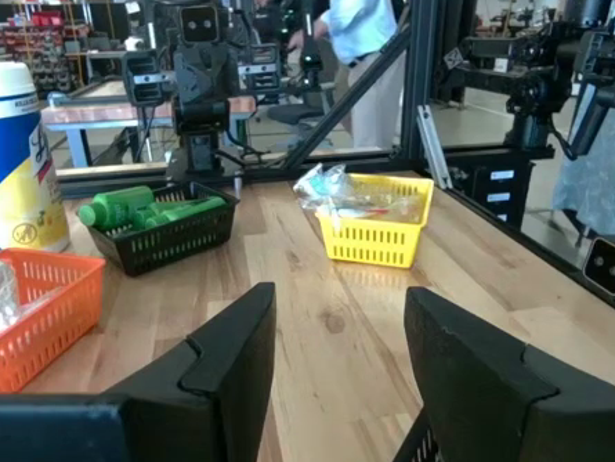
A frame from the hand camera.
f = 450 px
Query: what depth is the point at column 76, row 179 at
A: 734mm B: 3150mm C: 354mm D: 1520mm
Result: A
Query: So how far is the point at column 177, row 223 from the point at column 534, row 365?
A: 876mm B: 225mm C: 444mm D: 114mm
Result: C
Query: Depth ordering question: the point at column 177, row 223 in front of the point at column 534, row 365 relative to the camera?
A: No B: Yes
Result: A
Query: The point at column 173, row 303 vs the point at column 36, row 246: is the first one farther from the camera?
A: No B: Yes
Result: A
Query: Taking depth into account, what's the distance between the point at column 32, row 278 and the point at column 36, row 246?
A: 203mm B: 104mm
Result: B
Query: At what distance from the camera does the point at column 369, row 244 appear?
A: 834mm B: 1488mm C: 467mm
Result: C
